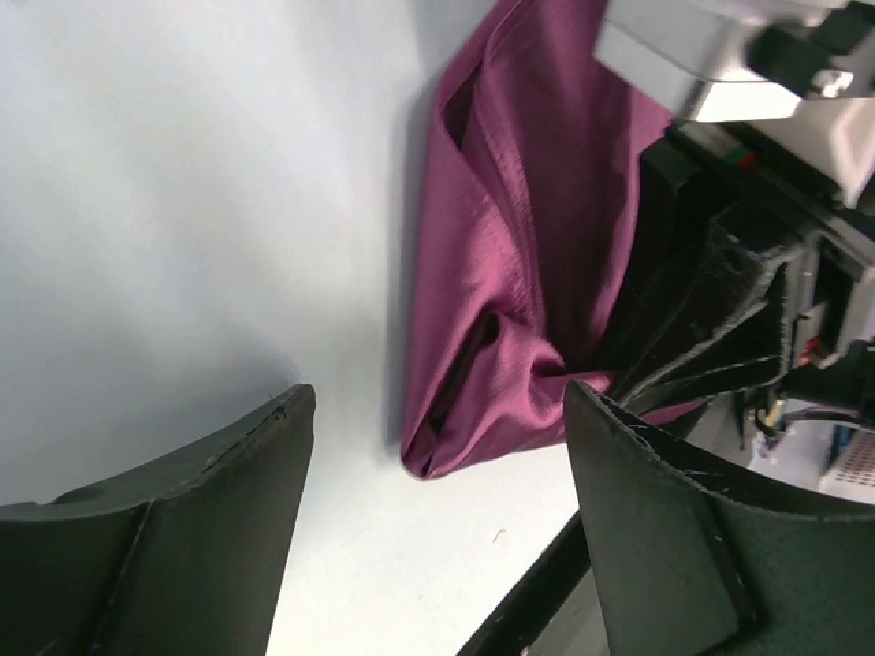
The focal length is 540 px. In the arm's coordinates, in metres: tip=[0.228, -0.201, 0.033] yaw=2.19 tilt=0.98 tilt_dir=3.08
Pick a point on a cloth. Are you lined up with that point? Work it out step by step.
Cloth: at (539, 135)
Spot straight below the gripper: (371, 374)
Gap right in the picture ≈ 0.081 m
Gap up in the picture ≈ 0.079 m
Picture right, in the arm's axes = (cos(yaw), sin(yaw)) = (cos(2.19), sin(2.19)) = (-0.580, 0.814)
Picture up, in the arm's axes = (-sin(yaw), cos(yaw)) = (-0.814, -0.580)
Move = gap right × picture right + gap up × picture up = 0.081 × (-0.580, 0.814) + 0.079 × (-0.814, -0.580) = (-0.111, 0.020) m
Target = tip + move = (0.228, -0.201) + (-0.111, 0.020) = (0.117, -0.181) m
Distance to move = √((-0.111)² + 0.020²) = 0.113 m
Lined up (within 0.02 m)? 0.113 ≥ 0.02, so no
